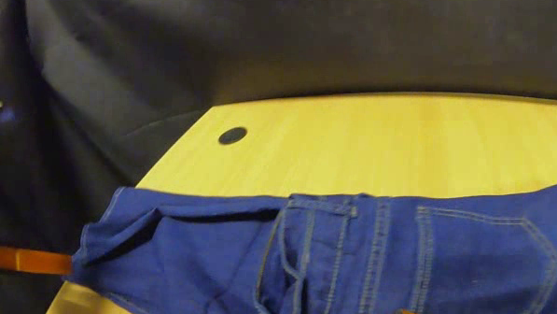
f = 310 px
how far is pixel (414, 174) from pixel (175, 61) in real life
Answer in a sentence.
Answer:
From pixel (175, 61) to pixel (414, 174) it is 19.5 inches.
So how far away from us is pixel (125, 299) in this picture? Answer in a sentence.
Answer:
The depth of pixel (125, 299) is 11.5 inches.
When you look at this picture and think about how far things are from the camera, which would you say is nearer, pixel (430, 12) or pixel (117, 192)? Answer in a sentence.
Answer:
Of pixel (117, 192) and pixel (430, 12), the one nearer the lens is pixel (430, 12).
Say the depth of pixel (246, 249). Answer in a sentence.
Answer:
Along the camera's viewing axis, pixel (246, 249) is 11.5 inches out.
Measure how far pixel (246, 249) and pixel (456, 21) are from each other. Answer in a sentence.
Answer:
Taking depth into account, pixel (246, 249) and pixel (456, 21) are 18.2 inches apart.
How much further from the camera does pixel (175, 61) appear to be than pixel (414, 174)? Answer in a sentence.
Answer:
The additional distance from the camera to pixel (175, 61), beyond pixel (414, 174), is 8.6 inches.
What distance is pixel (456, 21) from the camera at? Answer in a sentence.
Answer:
Looking through the camera, pixel (456, 21) is about 14.0 inches away.
